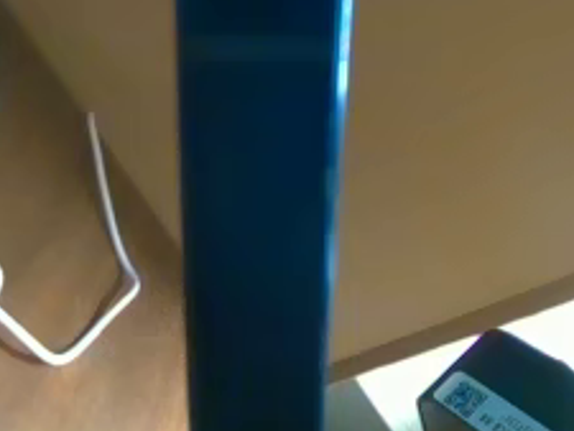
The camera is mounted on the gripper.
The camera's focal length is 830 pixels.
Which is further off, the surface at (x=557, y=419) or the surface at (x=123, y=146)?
The surface at (x=123, y=146).

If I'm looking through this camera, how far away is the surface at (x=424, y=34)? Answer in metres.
0.881 m.

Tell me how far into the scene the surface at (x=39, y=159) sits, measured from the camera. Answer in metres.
0.857 m.

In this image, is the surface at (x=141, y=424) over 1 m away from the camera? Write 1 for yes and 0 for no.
0

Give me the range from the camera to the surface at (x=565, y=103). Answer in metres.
0.898 m.

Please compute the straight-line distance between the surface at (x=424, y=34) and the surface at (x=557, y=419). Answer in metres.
0.766 m.

